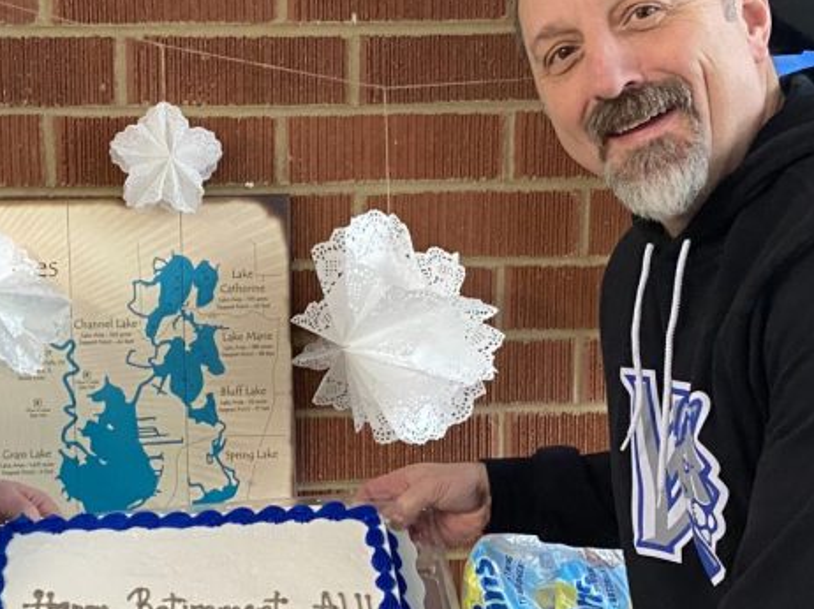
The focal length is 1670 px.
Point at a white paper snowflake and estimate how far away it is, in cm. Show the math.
Pixel: (395, 331)
Edges: (349, 224), (443, 435)
Size in the image = sqrt((443 - 349)^2 + (435 - 224)^2) = 231 px
Physical size ≈ 22.0 cm
Depth = focal length * physical size / size in the image = 1670 * 22.0 / 231 = 159.0 cm
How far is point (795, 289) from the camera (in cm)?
104.1
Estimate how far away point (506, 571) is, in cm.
159.7
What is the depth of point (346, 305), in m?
1.588
